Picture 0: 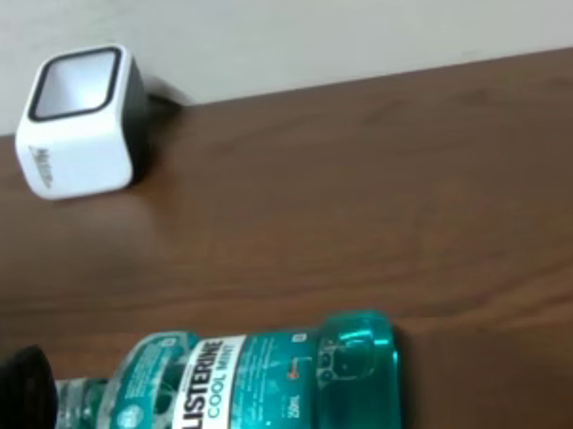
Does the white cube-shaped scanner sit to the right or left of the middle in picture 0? left
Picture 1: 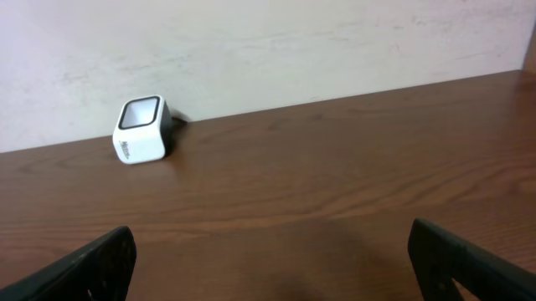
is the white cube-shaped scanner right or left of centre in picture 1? left
